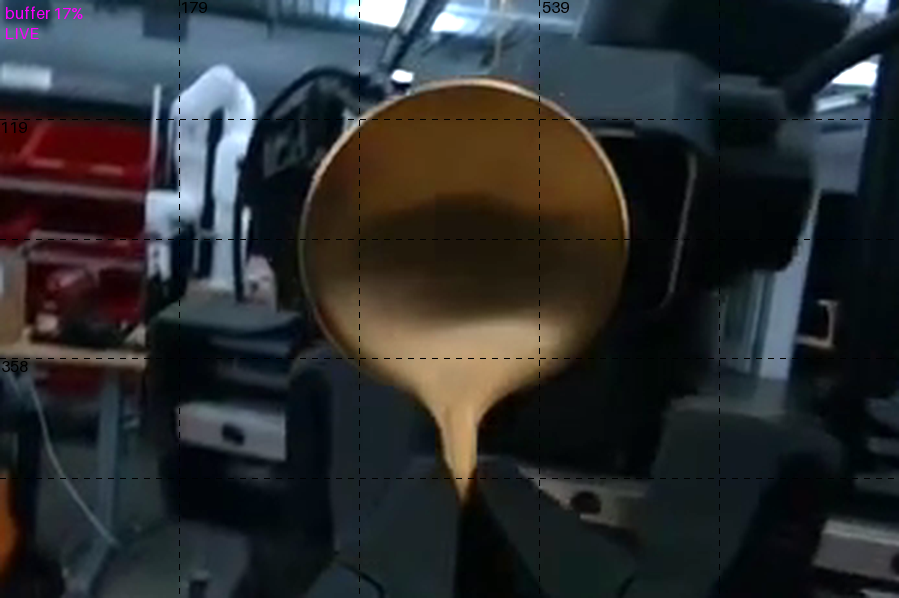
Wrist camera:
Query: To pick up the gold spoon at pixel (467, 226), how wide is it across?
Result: 4.3 cm.
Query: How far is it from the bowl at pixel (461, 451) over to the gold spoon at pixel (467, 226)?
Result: 3.1 cm.
